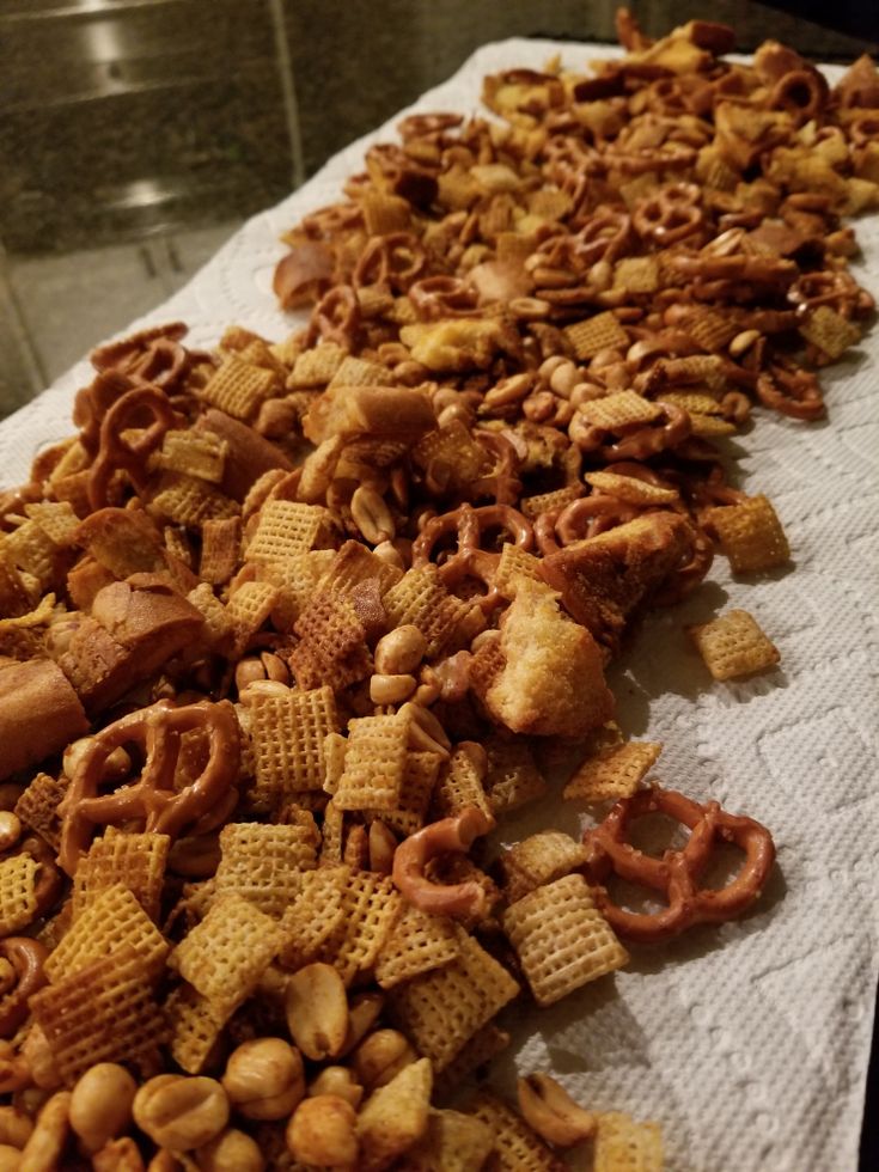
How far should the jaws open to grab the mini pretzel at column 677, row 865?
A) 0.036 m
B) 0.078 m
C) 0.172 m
A
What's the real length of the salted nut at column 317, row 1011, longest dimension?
0.017 m
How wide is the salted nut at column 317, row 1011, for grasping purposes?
0.011 m
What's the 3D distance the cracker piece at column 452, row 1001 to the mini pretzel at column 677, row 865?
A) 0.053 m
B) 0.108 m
A
